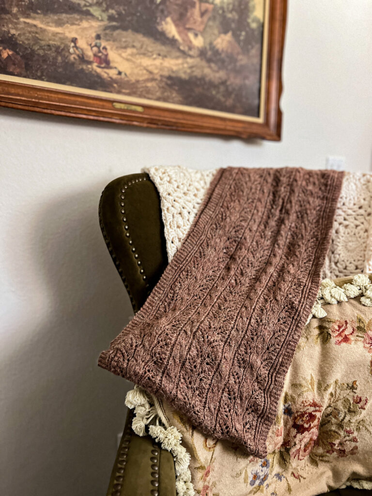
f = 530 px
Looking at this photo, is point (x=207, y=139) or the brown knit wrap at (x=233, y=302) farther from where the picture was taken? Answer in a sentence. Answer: Between the brown knit wrap at (x=233, y=302) and point (x=207, y=139), the one that lies farther from the camera is point (x=207, y=139).
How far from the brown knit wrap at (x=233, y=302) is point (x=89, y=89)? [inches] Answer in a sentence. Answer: The estimated distance from the brown knit wrap at (x=233, y=302) to point (x=89, y=89) is 22.7 in.
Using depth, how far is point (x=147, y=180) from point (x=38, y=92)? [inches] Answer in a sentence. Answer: The actual distance between point (x=147, y=180) and point (x=38, y=92) is close to 11.7 in.
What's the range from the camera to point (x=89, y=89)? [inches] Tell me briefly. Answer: The camera's distance to point (x=89, y=89) comes out to 46.3 in.
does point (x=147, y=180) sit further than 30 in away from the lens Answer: yes
